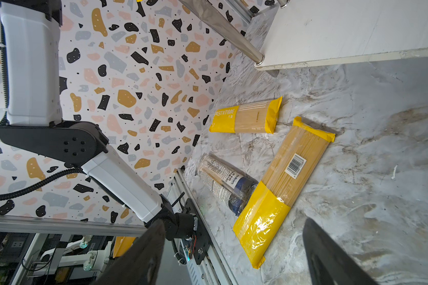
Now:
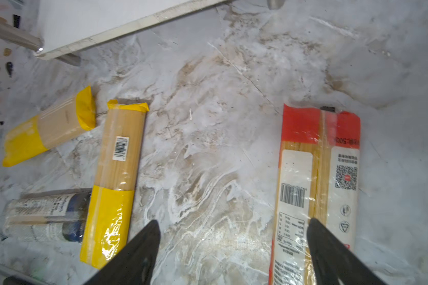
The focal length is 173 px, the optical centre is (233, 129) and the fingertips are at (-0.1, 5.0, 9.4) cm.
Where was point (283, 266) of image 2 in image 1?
out of view
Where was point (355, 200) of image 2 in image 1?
out of view
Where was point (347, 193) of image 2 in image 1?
out of view
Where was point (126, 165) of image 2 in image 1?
[294, 183]
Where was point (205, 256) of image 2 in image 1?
out of view
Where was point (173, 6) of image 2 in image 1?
out of view
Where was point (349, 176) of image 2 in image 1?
out of view
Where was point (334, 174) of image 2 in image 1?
out of view
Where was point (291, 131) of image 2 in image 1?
out of view
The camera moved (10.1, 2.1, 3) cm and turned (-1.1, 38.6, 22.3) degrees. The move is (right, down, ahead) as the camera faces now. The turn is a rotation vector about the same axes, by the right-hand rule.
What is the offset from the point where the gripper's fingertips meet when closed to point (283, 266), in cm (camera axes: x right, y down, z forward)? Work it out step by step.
Match in image 1: out of view, so can't triangulate
Estimated depth: about 18.9 cm
Right of the camera: about 5.5 cm
Down from the camera: about 14.0 cm
From the fingertips = (right, down, depth) - fingertips = (5.5, 14.0, 18.9) - (-0.1, 5.0, 9.4) = (5.6, 9.0, 9.5) cm
Between the fingers? no
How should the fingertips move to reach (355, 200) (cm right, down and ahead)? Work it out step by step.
Match in image 1: out of view, so can't triangulate
Estimated depth: about 18.2 cm
Right of the camera: about 12.9 cm
Down from the camera: about 7.0 cm
From the fingertips = (right, down, depth) - fingertips = (12.9, 7.0, 18.2) - (-0.1, 5.0, 9.4) = (13.0, 2.0, 8.8) cm
Between the fingers? no
